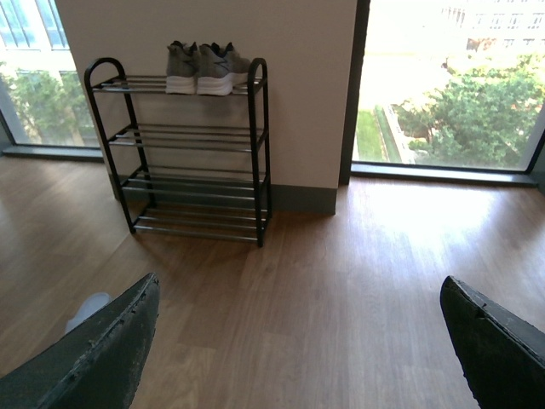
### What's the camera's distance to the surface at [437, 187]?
About 57.7 inches from the camera.

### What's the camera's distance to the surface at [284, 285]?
About 39.6 inches from the camera.

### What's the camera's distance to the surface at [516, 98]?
About 52.2 inches from the camera.

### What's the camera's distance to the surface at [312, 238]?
About 46.6 inches from the camera.

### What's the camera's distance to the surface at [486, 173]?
About 58.4 inches from the camera.

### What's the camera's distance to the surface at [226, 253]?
About 44.6 inches from the camera.

